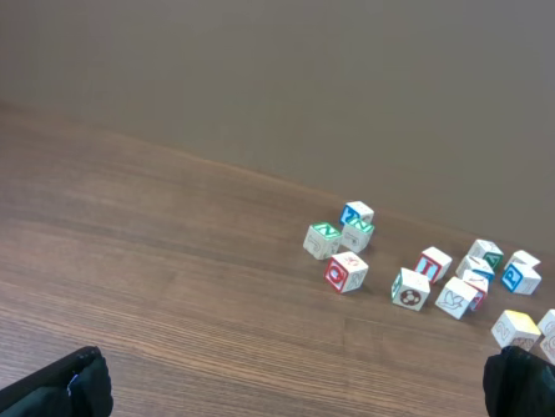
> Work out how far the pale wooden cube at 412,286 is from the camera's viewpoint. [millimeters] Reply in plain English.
From the lens, the pale wooden cube at 412,286 is about 418 mm away.
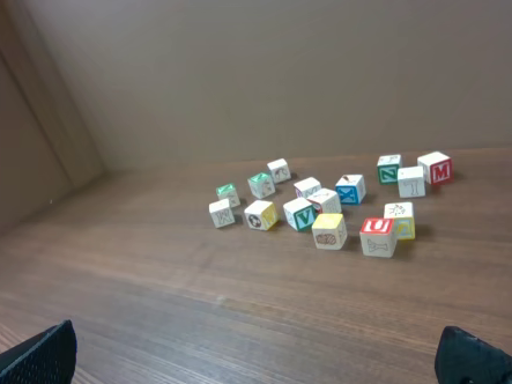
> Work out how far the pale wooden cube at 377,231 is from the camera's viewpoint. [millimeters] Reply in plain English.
From the lens, the pale wooden cube at 377,231 is about 383 mm away.
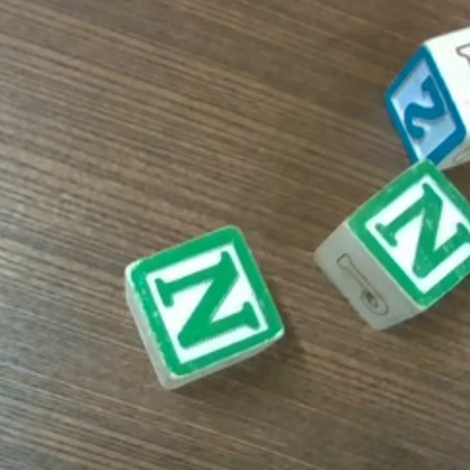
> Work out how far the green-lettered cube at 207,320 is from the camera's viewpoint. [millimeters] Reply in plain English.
From the lens, the green-lettered cube at 207,320 is about 146 mm away.
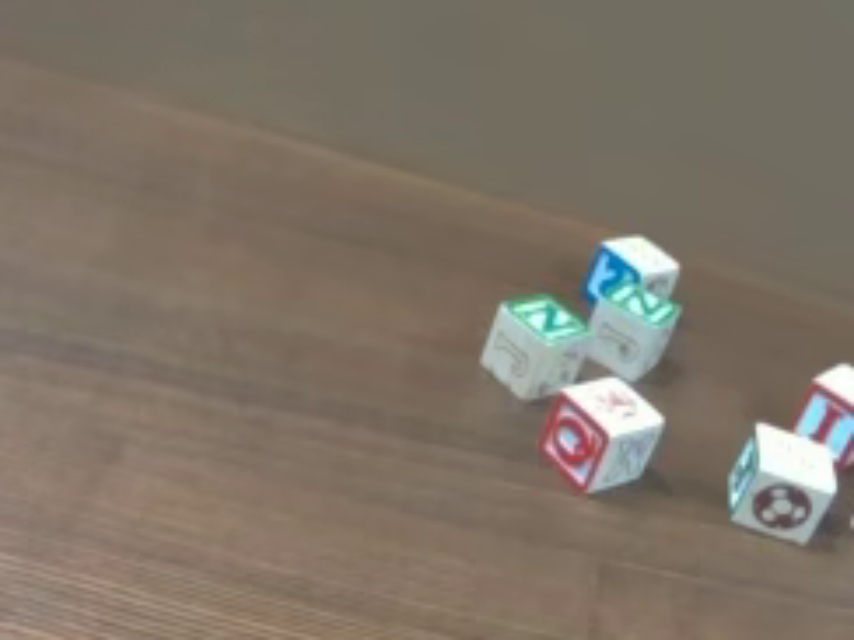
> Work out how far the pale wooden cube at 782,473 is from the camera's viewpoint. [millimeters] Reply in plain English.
From the lens, the pale wooden cube at 782,473 is about 419 mm away.
